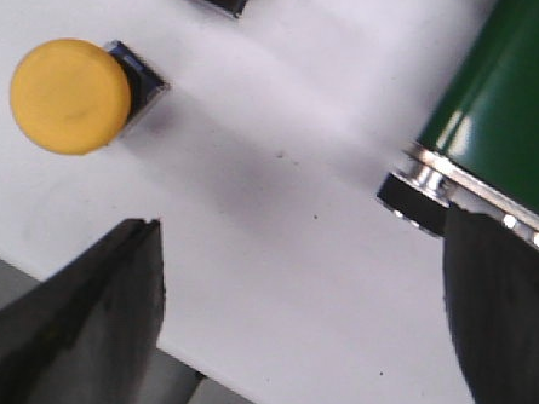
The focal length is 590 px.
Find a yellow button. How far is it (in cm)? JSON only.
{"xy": [72, 96], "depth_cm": 19.7}
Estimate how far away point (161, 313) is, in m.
0.118
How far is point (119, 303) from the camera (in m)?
0.093
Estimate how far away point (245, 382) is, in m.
0.281
